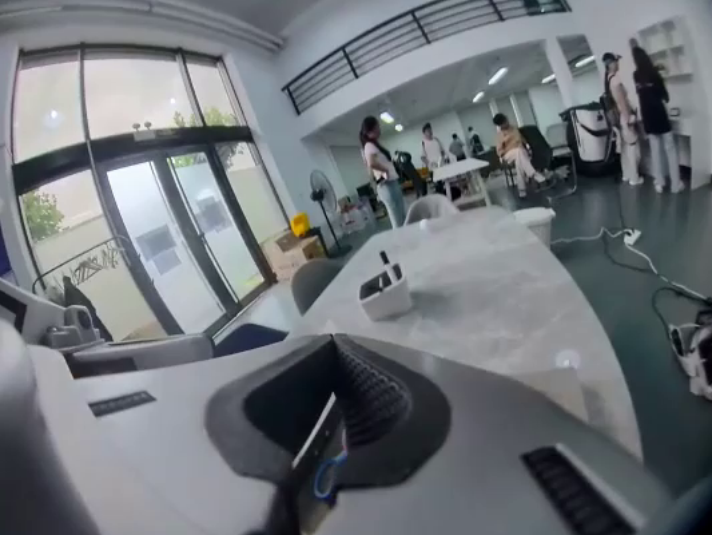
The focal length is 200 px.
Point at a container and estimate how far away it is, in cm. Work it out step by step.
Position in the image: (386, 290)
Edge pixels: (362, 307), (406, 285)
Span in the image = √((406 - 362)² + (307 - 285)²) = 49 px
Actual span ≈ 10.8 cm
Distance from the camera = focal length · actual span / span in the image = 200 · 10.8 / 49 = 44.1 cm
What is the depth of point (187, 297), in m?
2.002
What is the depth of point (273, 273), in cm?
308.4
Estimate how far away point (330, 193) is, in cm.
323.6
